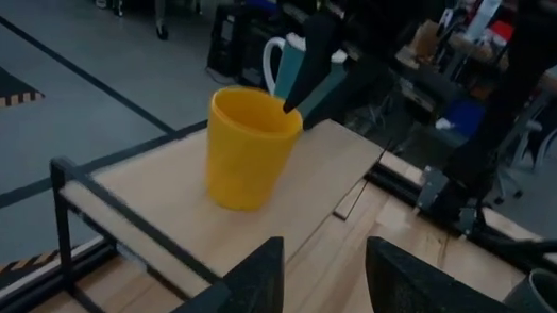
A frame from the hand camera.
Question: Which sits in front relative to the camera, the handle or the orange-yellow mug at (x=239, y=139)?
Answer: The orange-yellow mug

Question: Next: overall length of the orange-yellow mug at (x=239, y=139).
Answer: Approximately 11.9 cm

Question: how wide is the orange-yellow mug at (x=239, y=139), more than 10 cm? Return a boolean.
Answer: False

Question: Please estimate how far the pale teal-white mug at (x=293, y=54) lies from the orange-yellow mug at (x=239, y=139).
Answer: Approximately 23.1 cm

